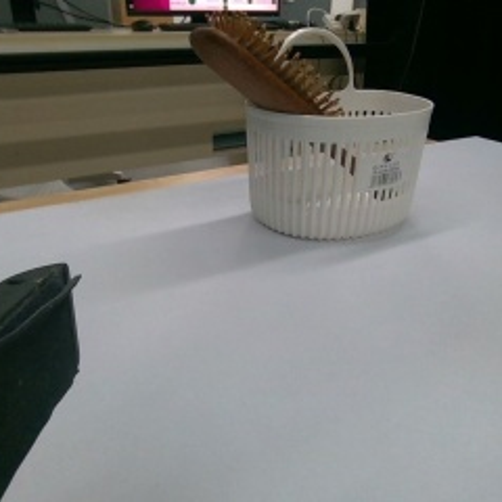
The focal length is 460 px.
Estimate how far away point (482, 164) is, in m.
0.572
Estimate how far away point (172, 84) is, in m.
1.475
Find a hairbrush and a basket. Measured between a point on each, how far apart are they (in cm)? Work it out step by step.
Hairbrush: pixel (279, 82), depth ~ 31.3 cm
Basket: pixel (335, 164), depth ~ 33.8 cm
Difference in the image plane ~ 6.8 cm
Depth difference = 33.8 - 31.3 = 2.5 cm
Total distance = sqrt(difference in the image plane**2 + depth difference**2) = sqrt(6.8**2 + 2.5**2) = 7.2 cm
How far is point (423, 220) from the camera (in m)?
0.415
